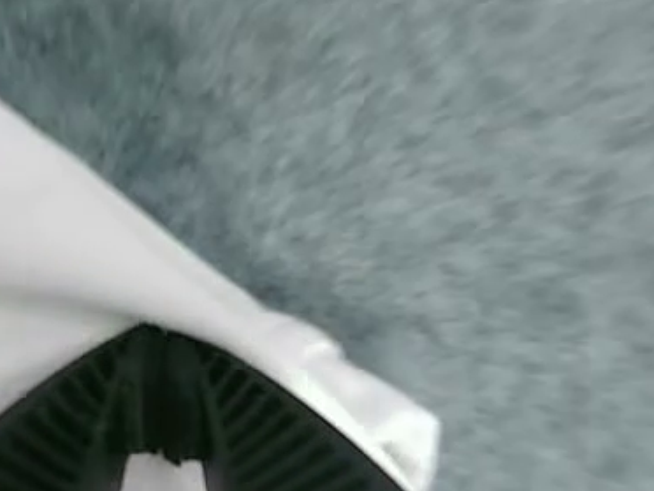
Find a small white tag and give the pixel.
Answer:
(392, 439)

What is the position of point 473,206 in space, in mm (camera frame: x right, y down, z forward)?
(30, -8, 167)

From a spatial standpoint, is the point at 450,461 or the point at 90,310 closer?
the point at 90,310

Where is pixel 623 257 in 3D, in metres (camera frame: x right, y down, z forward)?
(0.061, 0.002, 0.174)

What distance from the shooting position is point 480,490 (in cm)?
16.5

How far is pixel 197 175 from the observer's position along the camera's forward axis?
0.523 ft

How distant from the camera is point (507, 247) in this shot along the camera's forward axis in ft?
0.553

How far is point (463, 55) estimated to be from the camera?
168 mm

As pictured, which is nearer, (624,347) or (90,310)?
(90,310)

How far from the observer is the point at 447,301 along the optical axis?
0.165 meters

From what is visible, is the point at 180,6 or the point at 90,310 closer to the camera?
the point at 90,310

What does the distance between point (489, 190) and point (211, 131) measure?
0.058m

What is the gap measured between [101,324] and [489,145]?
0.086 metres

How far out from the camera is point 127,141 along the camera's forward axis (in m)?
0.158

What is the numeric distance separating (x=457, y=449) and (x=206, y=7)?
3.99 inches

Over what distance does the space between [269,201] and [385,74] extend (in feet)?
0.116

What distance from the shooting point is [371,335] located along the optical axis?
16.2cm

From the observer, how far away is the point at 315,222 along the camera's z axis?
6.34 inches
